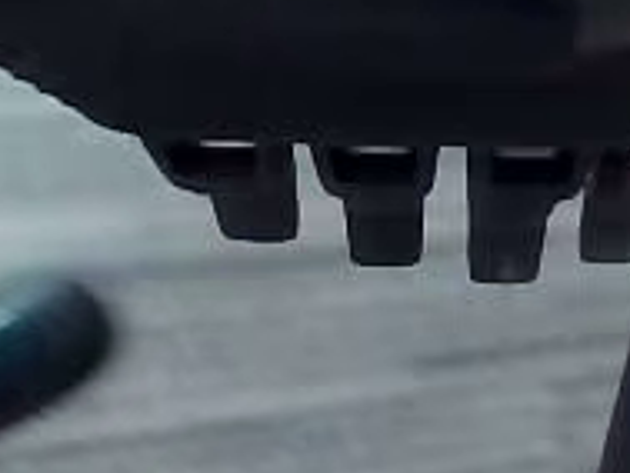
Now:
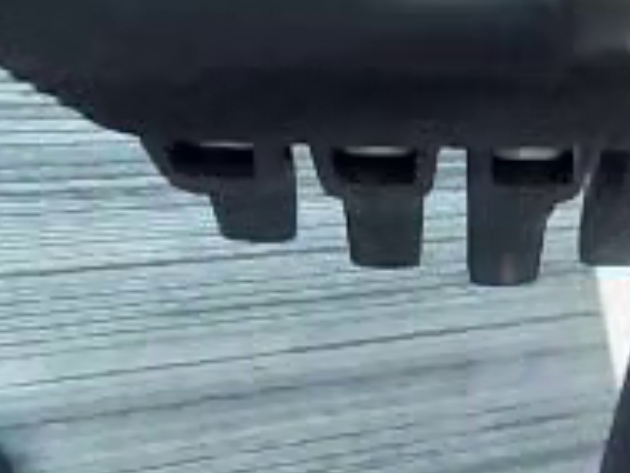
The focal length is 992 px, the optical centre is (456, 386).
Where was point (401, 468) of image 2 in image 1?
[474, 340]
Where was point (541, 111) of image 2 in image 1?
on the gripper
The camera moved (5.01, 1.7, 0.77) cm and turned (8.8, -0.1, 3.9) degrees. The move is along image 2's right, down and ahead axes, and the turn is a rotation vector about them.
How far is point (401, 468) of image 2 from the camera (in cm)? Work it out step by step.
In image 1: (474, 340)
Lens distortion: small
Without the rotation = (474, 340) rotated by (-8.8, 0.1, -3.9) degrees = (478, 491)
Disparity in x = 478 - 401 = 77 px
Pixels from centre = 478 - 456 = 22 px
Depth = (focal length * move right - pixels from centre * move ahead) / disparity = (992 * 5.01 - 22 * 0.77) / 77 = (4969.92 - 16.94) / 77 = 4952.98 / 77 = 64.3 cm
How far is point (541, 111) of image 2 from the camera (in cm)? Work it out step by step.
In image 1: it moves with the camera, so can't triangulate
Estimated depth ~ 6.8 cm
